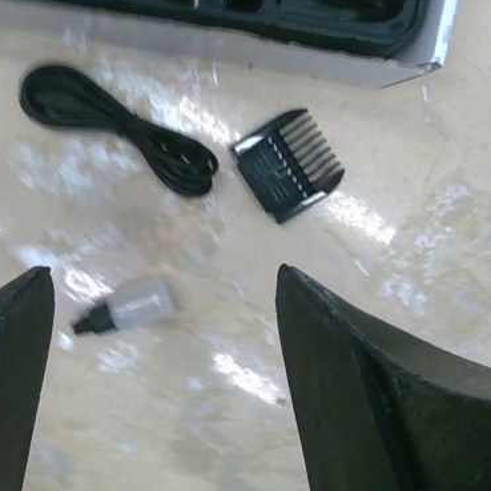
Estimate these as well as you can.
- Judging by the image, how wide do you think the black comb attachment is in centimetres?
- 4.8 cm
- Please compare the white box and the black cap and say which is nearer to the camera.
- the white box
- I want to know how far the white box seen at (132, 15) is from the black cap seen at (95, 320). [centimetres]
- 15.6 cm
